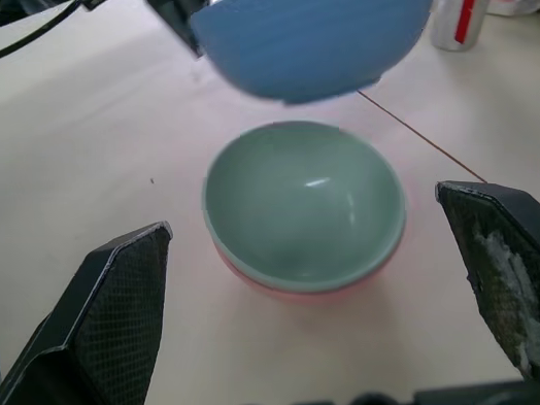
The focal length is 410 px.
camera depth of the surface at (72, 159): 38.9 cm.
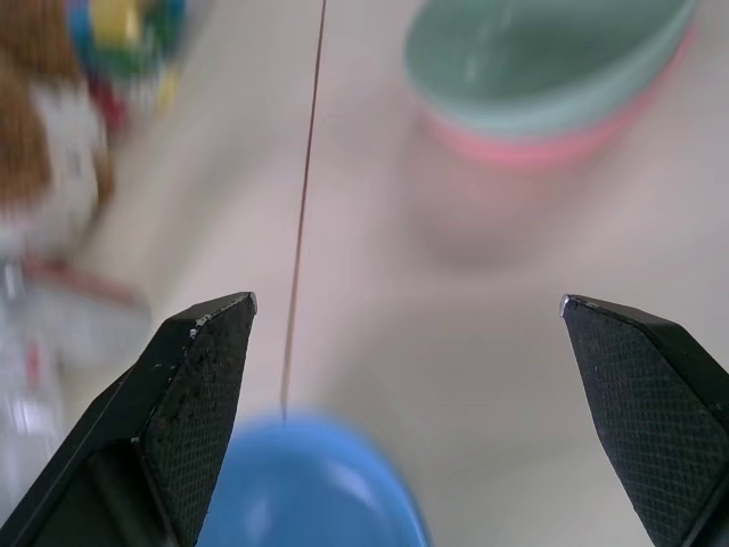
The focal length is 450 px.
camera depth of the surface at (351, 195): 27.1 cm.
